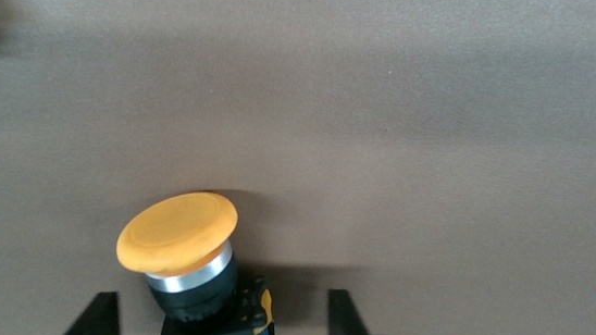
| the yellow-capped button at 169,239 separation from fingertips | 5 cm |
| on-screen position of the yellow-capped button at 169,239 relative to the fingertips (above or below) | above |
